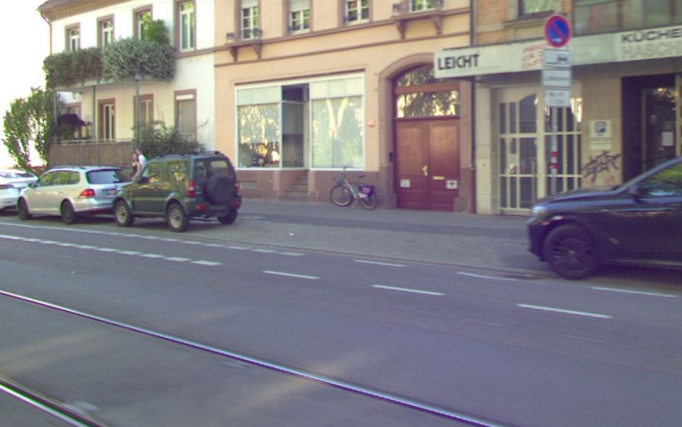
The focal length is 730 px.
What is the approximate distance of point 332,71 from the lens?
839 inches

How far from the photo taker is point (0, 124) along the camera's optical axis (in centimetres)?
3753

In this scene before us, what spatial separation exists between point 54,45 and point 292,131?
1506 centimetres

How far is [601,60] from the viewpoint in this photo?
46.3ft

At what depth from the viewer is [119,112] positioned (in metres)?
29.0

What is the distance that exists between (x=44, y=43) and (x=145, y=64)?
16.7 metres

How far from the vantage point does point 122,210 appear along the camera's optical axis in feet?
58.2

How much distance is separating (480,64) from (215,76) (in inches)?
463

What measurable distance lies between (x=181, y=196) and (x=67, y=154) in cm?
1464

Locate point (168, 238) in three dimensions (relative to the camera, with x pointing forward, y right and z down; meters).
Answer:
(16.26, -3.79, 0.52)

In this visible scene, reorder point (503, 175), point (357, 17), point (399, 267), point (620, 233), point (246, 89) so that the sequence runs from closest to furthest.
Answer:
point (620, 233) → point (399, 267) → point (503, 175) → point (246, 89) → point (357, 17)

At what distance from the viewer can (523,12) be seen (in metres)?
17.6

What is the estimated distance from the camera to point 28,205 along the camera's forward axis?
2065cm

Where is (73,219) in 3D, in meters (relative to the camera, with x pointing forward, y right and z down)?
(19.06, -6.90, 0.13)

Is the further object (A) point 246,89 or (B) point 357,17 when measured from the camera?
(B) point 357,17

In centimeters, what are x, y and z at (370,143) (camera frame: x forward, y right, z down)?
(2053, 85, -193)

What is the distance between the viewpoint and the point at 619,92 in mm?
15685

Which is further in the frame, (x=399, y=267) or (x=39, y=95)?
(x=39, y=95)

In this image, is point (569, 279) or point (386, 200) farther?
point (386, 200)

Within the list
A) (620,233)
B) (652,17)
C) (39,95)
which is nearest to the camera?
(620,233)

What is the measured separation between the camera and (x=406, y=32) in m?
19.4

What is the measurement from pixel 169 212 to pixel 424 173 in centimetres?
700

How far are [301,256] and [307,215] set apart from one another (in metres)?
6.66
